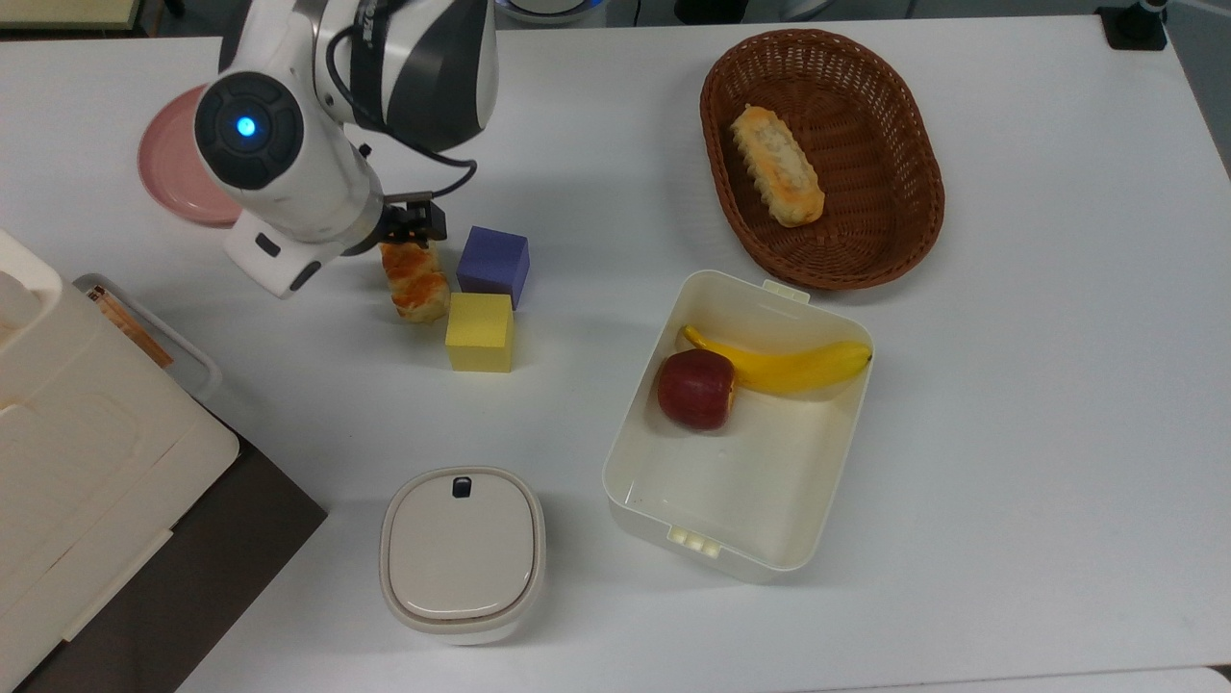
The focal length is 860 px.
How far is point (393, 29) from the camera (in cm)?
56.5
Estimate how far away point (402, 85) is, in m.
0.570
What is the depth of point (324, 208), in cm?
59.3
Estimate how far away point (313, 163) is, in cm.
54.5
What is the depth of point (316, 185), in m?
0.562
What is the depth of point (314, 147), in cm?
54.0
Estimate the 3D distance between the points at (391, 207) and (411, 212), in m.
0.017
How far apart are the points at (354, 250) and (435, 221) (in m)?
0.090
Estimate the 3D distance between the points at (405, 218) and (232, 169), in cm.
24.9
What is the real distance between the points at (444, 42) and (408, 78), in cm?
3.4
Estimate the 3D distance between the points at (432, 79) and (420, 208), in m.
0.221
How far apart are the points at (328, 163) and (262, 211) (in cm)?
5.5
